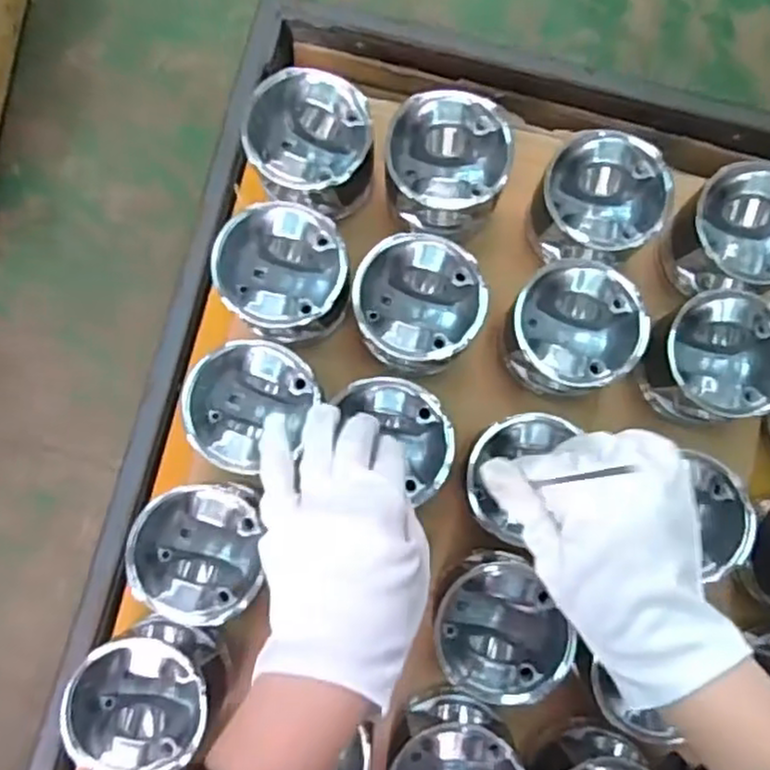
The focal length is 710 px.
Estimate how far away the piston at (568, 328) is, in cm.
54.7
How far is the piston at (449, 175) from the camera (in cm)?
56.3
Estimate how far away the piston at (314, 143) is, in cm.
55.7
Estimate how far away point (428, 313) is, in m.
0.505
